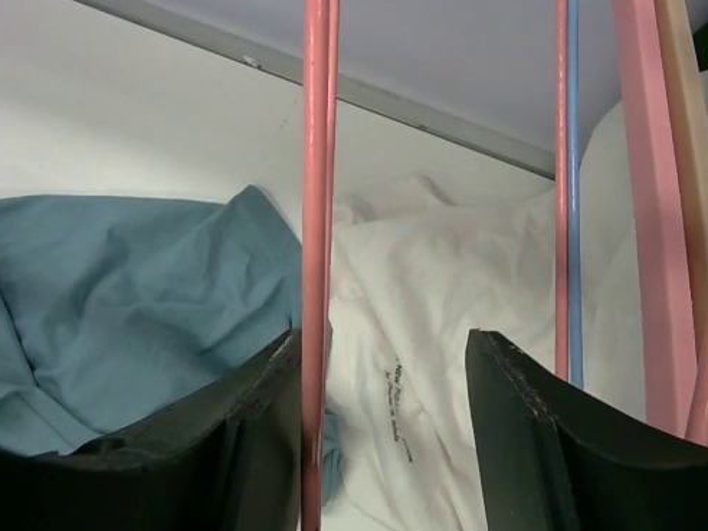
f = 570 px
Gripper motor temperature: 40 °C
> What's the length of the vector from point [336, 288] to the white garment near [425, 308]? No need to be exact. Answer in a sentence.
The 3D distance between point [336, 288] and the white garment near [425, 308] comes to 77 mm.
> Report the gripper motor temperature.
40 °C
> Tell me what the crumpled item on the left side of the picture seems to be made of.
Soft woven or knit fabric
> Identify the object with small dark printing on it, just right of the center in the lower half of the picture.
It is a crumpled white piece of cloth, probably a garment.
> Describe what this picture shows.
Two black gripper fingers reach toward a crumpled teal cloth and a white cloth lying on a pale surface, with pink, blue and tan bars crossing the view in front.
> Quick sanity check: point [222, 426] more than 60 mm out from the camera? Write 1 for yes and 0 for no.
1
